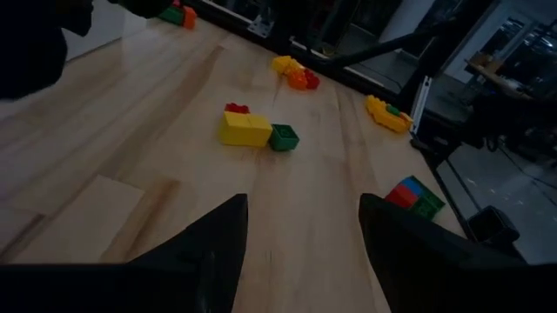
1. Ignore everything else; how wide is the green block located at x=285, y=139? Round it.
Approx. 4 cm
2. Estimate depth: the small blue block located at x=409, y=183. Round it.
Approx. 41 cm
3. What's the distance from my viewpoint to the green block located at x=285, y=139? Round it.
Approx. 37 cm
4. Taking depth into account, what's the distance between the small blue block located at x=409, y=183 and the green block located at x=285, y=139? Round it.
Approx. 19 cm
